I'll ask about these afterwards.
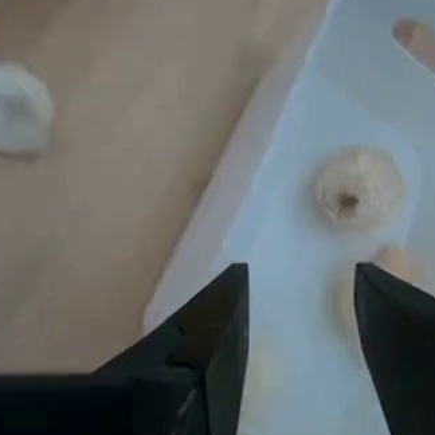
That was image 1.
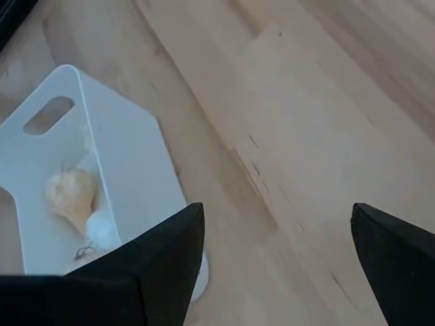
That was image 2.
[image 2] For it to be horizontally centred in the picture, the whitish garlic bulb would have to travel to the right.
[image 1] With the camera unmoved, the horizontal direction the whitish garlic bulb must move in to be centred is left.
